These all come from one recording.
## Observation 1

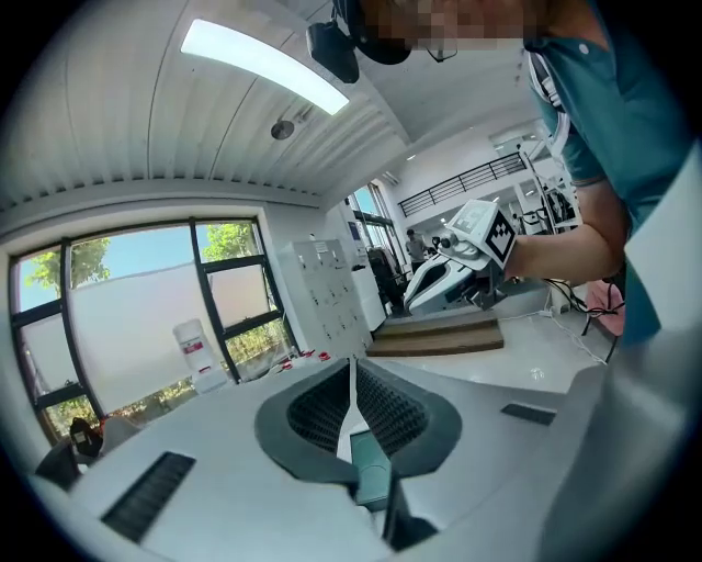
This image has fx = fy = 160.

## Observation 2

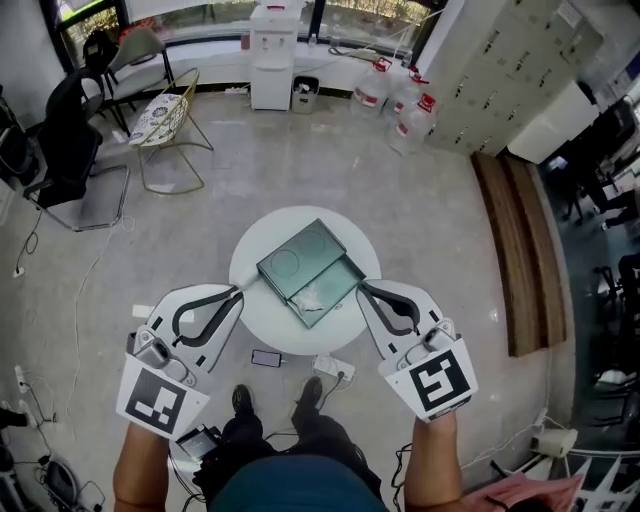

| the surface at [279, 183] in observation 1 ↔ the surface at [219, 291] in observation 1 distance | 2.5 m |
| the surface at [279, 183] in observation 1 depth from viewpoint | 3.1 m |
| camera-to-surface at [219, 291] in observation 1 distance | 2.4 m |
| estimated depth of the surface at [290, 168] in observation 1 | 2.8 m |
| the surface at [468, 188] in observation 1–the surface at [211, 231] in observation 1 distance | 11.6 m |
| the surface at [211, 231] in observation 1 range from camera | 2.5 m |
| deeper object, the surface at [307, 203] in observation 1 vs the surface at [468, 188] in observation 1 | the surface at [468, 188] in observation 1 |
